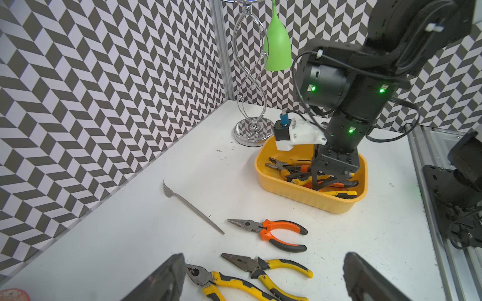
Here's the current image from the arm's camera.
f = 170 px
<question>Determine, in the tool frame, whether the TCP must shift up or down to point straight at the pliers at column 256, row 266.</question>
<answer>Down.</answer>
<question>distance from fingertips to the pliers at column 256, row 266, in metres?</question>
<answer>0.231 m.</answer>
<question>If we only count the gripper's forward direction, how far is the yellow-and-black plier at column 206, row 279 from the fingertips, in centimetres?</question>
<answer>10.5 cm.</answer>
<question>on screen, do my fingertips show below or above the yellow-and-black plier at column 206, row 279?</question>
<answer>Above.</answer>
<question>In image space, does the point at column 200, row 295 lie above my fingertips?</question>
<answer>No.</answer>
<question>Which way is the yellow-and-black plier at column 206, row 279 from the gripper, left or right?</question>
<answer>Left.</answer>
